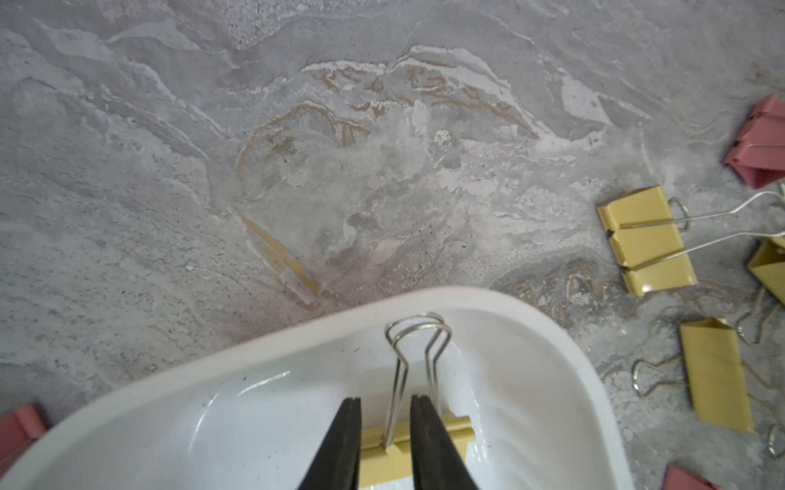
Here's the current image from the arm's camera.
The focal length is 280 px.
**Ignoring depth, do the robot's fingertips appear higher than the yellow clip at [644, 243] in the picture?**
No.

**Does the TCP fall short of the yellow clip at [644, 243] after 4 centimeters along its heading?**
Yes.

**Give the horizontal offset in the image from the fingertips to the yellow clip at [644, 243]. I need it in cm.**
13.7 centimeters right.

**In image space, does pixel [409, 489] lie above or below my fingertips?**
Below.

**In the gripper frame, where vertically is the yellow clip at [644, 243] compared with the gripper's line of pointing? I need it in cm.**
2.6 centimeters up.

